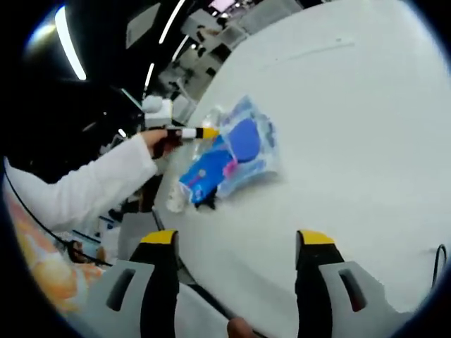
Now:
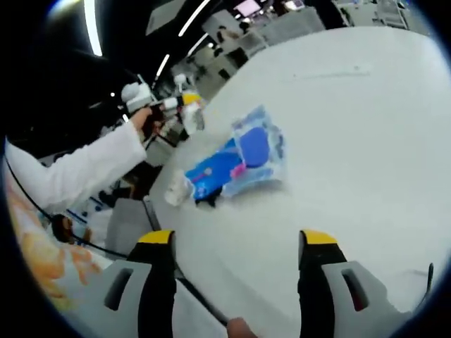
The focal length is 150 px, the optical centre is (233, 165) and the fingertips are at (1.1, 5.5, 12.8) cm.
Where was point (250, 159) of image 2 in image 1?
[241, 154]
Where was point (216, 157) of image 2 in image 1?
[207, 157]
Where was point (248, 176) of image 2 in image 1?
[241, 172]
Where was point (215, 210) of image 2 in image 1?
[214, 211]
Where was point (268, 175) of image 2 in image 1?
[261, 168]
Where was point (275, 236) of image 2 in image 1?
[275, 231]
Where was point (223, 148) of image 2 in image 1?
[211, 147]
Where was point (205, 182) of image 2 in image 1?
[201, 185]
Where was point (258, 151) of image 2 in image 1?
[248, 144]
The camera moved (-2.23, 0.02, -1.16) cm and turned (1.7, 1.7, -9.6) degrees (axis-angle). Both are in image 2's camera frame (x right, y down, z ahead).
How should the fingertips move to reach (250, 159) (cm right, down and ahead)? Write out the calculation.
Match in image 1: (241, 154)
Lens distortion: small
Without the rotation = (241, 154) rotated by (-1.7, -1.7, 9.6) degrees = (238, 160)
Parallax in x = 238 − 250 = -12 px
Pixels from centre = 238 − 233 = 5 px
Depth = (focal length × move right − pixels from centre × move ahead) / parallax = (150 × (-2.23) − 5 × (-1.16)) / (-12) = (-334.5 − (-5.8)) / (-12) = -328.7 / (-12) = 27.4 cm
Right of the camera = (x − centre x) × depth / focal length = (250 − 233) × 27.4 / 150 = 3.1 cm
Down from the camera = (y − centre y) × depth / focal length = (159 − 165) × 27.4 / 150 = -1.1 cm
Offset = (right, down, depth) − fingertips = (3.1, -1.1, 27.4) − (1.1, 5.5, 12.8) = (2.0, -6.6, 14.6) cm
Between the fingers? no
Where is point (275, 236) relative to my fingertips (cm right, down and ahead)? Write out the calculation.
Match in image 1: (275, 231)
Lens distortion: too large to triangulate
Depth ≈ 18.2 cm
Right of the camera ≈ 5.7 cm
Down from the camera ≈ 9.8 cm
Offset = (right, down, depth) − fingertips = (5.7, 9.8, 18.2) − (1.1, 5.5, 12.8) = (4.6, 4.3, 5.4) cm
Between the fingers? no
